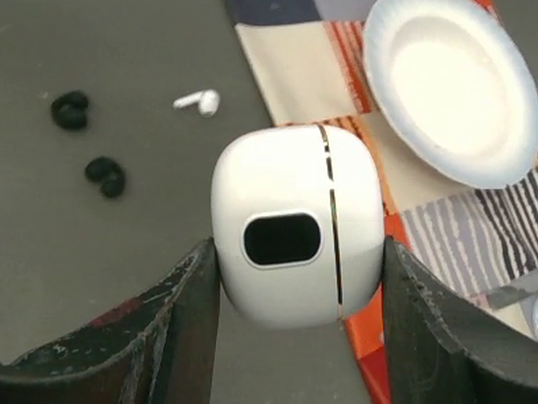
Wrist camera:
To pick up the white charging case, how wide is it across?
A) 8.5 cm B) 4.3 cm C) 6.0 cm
B
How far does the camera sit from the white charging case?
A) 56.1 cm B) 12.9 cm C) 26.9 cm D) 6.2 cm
B
